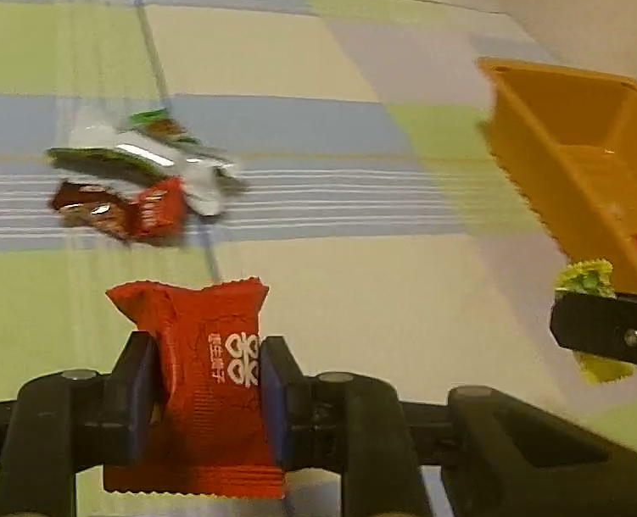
Prompt: What's the camera depth reading for the surface at x=416, y=35?
[A] 62.1 cm
[B] 37.2 cm
Response: [A]

Prompt: The surface at x=589, y=287 and the surface at x=395, y=51: which one is nearer to the camera?
[A] the surface at x=395, y=51
[B] the surface at x=589, y=287
Response: [B]

Prompt: Give me the depth of the surface at x=64, y=80.
[A] 70.0 cm
[B] 41.8 cm
Response: [B]

Prompt: Is the surface at x=12, y=216 in front of the surface at x=150, y=52, as seen from the camera?
[A] Yes
[B] No
Response: [A]

Prompt: What is the depth value of the surface at x=471, y=397?
[A] 10.3 cm
[B] 5.7 cm
Response: [A]

Prompt: What distance is there between the surface at x=12, y=216 and the surface at x=64, y=80?
[A] 14.6 cm
[B] 25.0 cm
Response: [A]

